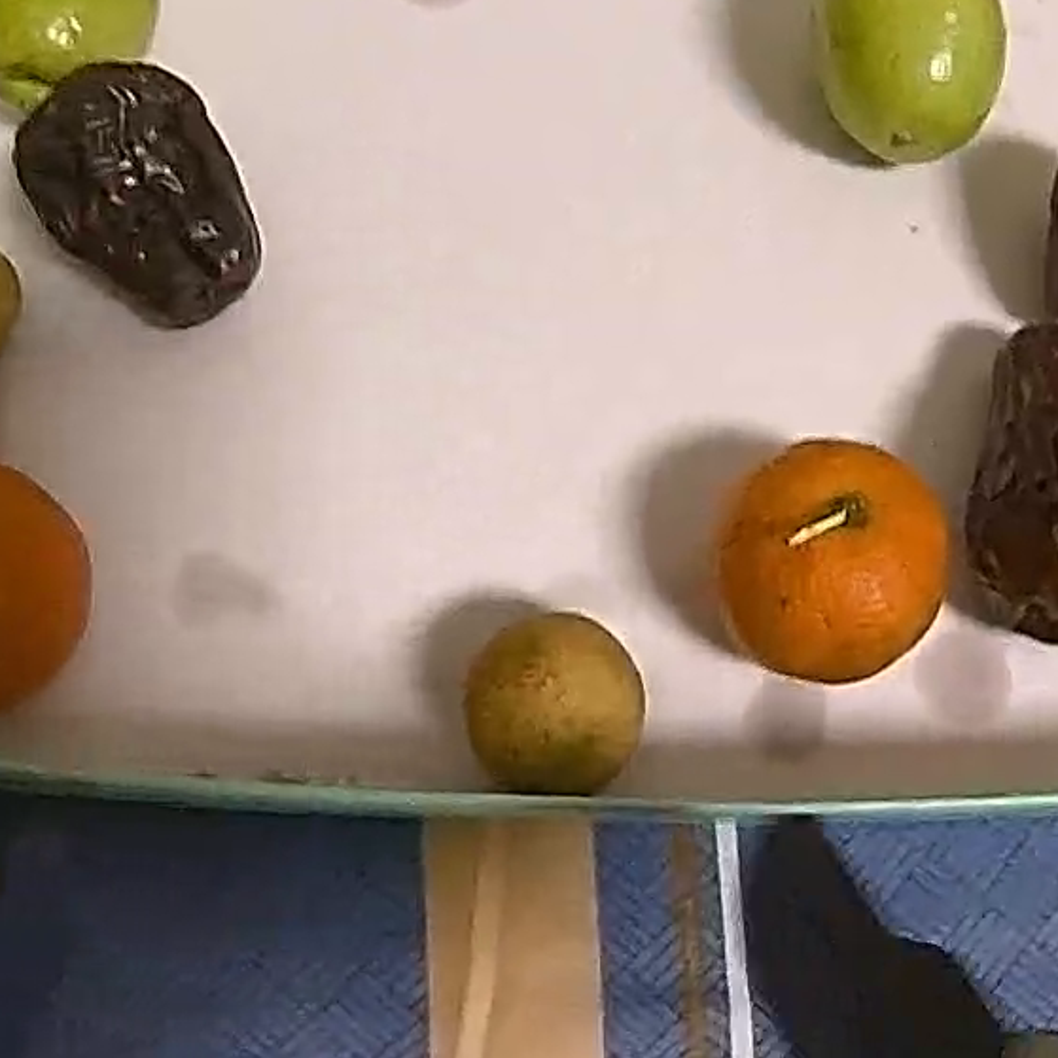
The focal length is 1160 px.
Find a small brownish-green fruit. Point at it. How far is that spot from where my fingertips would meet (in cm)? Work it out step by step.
Where the fingertips would meet: pixel (404, 847), depth ≈ 12.9 cm
Small brownish-green fruit: pixel (551, 695), depth ≈ 15.4 cm
Ahead = object depth - fingertip depth = 15.4 - 12.9 = 2.5 cm
Right of the fingertips ≈ 2.0 cm
Down from the fingertips ≈ -1.4 cm
Distance = √(ahead² + right² + down²) = √(2.5² + 2.0² + (-1.4)²) = 3.5 cm
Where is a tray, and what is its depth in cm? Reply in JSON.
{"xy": [489, 19], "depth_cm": 23.2}
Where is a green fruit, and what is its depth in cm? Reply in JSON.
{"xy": [909, 12], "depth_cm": 17.8}
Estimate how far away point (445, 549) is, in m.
0.187
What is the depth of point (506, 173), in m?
0.215
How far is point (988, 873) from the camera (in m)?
0.156
